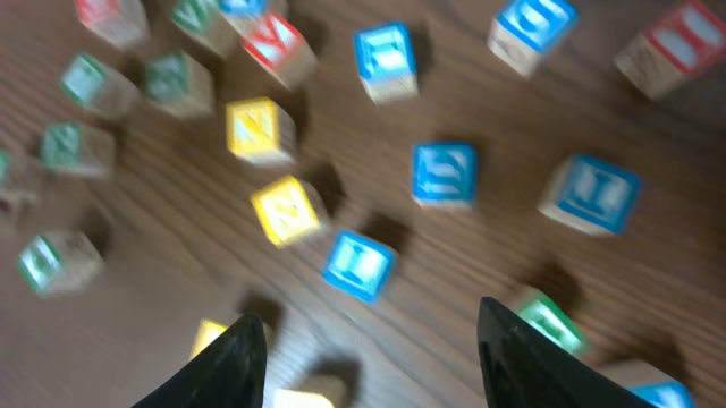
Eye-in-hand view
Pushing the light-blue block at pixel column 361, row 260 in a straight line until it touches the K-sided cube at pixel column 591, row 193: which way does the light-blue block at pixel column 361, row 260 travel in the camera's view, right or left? right
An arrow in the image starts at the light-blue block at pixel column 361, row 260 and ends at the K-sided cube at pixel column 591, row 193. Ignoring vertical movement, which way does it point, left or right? right
